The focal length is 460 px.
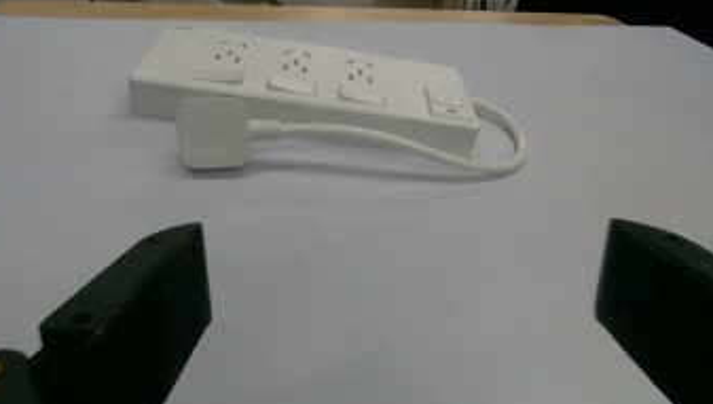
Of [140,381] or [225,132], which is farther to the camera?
[225,132]

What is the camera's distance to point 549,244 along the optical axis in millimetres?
256

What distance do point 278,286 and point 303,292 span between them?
0.038 ft

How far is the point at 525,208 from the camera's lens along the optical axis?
277mm

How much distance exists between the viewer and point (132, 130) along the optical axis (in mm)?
268

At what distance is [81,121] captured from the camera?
26.6 cm

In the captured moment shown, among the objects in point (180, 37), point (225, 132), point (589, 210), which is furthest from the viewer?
point (180, 37)

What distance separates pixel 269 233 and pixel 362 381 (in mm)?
87

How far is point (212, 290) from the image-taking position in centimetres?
19.5

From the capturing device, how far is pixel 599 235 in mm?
269

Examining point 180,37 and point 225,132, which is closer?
point 225,132

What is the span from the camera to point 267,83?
0.924 ft

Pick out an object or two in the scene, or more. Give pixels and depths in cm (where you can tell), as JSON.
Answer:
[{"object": "cord", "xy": [460, 163]}, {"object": "plug", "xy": [214, 130], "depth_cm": 23.9}]

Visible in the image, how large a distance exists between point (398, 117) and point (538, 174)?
0.340 feet

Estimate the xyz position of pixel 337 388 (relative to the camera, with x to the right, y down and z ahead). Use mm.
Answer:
(-7, 70, 171)

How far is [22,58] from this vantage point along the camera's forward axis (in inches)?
12.02

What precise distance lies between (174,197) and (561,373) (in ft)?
0.65

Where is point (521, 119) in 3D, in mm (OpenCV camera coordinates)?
(129, -65, 364)
